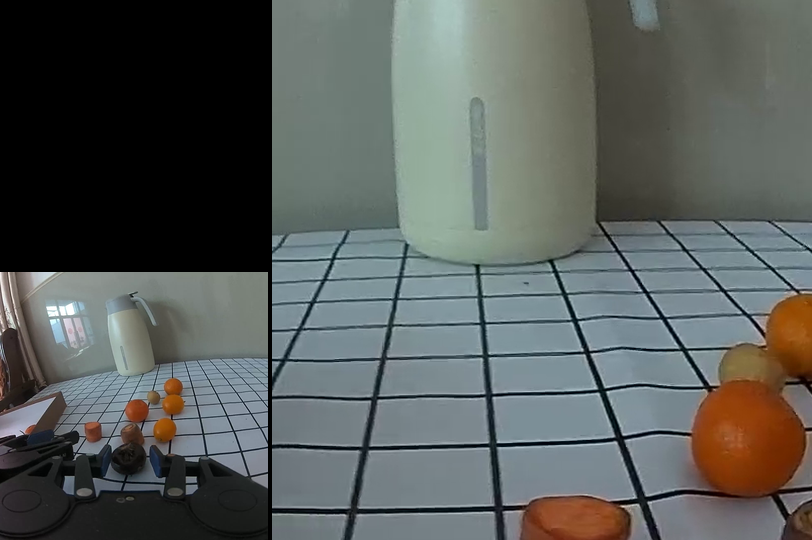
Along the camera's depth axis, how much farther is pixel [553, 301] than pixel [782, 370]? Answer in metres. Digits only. 0.125
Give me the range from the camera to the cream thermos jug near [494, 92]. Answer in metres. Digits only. 0.443
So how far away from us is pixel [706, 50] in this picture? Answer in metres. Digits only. 0.589
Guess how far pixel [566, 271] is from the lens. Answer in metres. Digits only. 0.467
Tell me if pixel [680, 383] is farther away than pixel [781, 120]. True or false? false
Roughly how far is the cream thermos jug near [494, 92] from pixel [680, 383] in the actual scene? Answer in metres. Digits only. 0.214
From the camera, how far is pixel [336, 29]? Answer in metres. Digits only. 0.555
